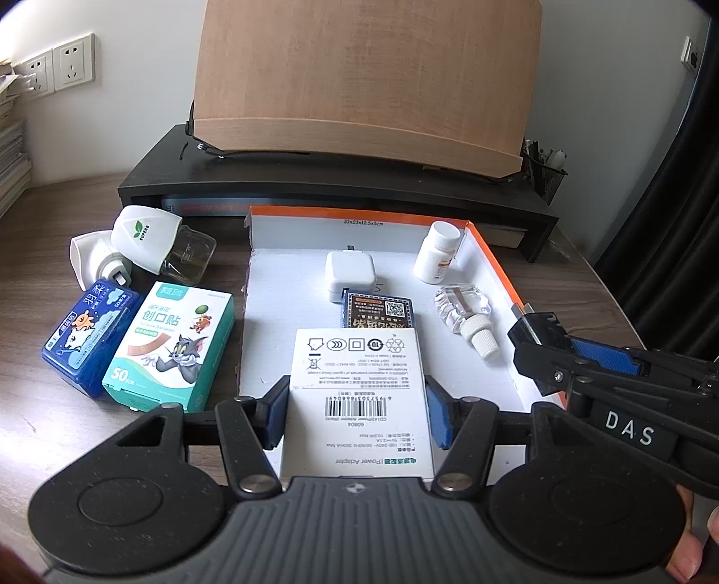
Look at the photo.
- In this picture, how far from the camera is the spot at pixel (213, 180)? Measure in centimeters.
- around 27.3 cm
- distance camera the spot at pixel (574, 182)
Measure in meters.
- around 0.565 m
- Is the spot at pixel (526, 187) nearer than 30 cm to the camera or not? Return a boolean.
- false
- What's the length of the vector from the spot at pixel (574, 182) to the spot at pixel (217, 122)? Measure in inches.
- around 26.2 in
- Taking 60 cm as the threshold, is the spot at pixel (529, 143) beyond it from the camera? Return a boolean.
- false
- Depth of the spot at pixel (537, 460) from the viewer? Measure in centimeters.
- around 6.2 cm
